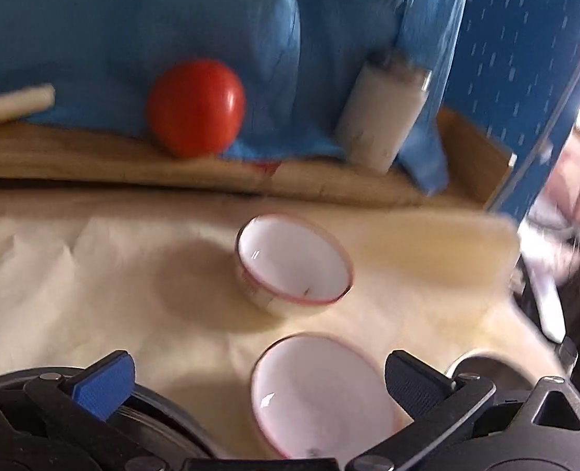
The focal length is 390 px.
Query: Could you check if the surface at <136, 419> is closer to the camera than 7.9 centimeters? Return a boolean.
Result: false
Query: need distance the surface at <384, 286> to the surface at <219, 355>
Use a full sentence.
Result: The distance of the surface at <384, 286> from the surface at <219, 355> is about 18.2 centimeters.
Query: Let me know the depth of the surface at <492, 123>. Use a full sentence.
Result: In this image, the depth of the surface at <492, 123> is roughly 47.9 centimeters.
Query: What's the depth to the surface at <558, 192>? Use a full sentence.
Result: The range from the camera to the surface at <558, 192> is 219.8 centimeters.
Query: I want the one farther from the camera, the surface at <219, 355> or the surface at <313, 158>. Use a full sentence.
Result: For the surface at <219, 355> versus the surface at <313, 158>, the deeper object is the surface at <313, 158>.
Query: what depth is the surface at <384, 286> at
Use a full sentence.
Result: Relative to the camera, the surface at <384, 286> sits at a depth of 35.6 centimeters.
